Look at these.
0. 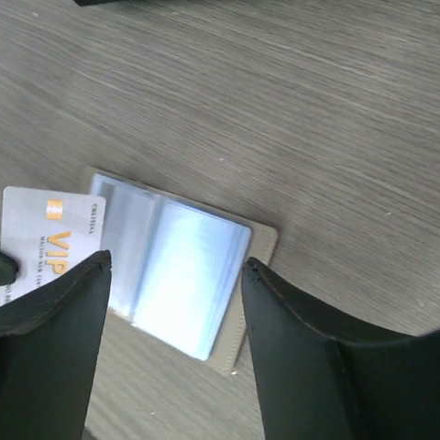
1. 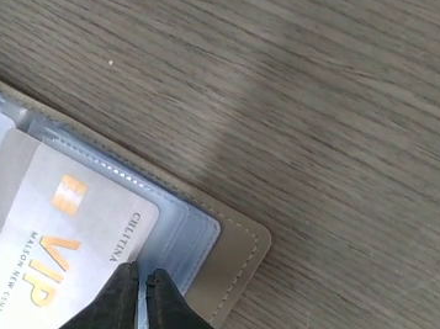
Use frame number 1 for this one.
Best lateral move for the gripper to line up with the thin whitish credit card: left.
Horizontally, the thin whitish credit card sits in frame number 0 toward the left.
